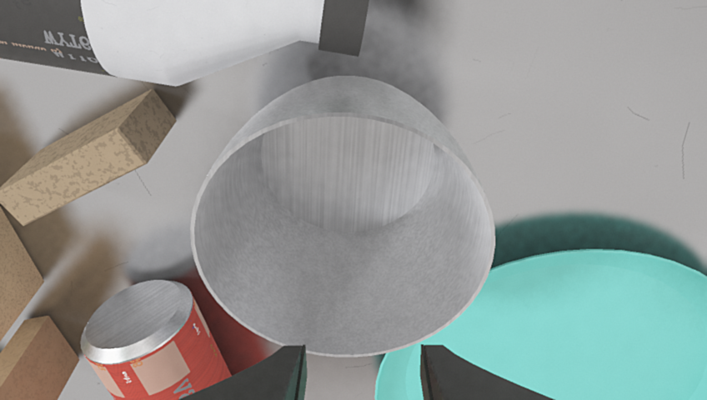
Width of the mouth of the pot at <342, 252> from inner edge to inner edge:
9.9 centimeters
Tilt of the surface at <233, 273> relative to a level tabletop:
85 degrees
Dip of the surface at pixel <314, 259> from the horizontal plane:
75 degrees
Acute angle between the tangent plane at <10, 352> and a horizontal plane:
90 degrees
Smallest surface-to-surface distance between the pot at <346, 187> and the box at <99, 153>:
2.6 centimeters
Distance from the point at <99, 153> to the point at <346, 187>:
10.0 centimeters
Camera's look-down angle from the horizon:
58 degrees
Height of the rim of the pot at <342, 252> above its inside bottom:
6.4 centimeters
